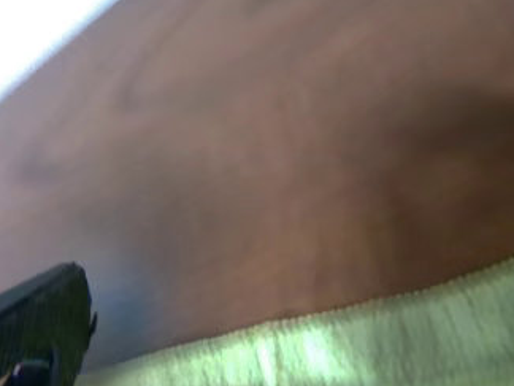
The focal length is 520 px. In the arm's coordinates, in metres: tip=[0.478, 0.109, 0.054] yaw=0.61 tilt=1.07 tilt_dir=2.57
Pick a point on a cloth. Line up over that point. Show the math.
Cloth: pixel (465, 347)
Where the gripper would land: (463, 347)
Error right in the image ≈ 0.001 m
Error up in the image ≈ -0.001 m
Image right, in the arm's axes = (cos(yaw), sin(yaw)) = (cos(0.61), sin(0.61)) = (0.820, 0.573)
Image up, in the arm's axes = (-sin(yaw), cos(yaw)) = (-0.573, 0.820)
Move = error right × image right + error up × image up = 0.001 × (0.820, 0.573) + (-0.001) × (-0.573, 0.820) = (0.001, 0.000) m
Target = tip + move = (0.478, 0.109) + (0.001, 0.000) = (0.479, 0.109) m
Length of the move = √(0.001² + 0.000²) = 0.001 m
Lined up already (within 0.02 m)? 0.001 < 0.02, so yes
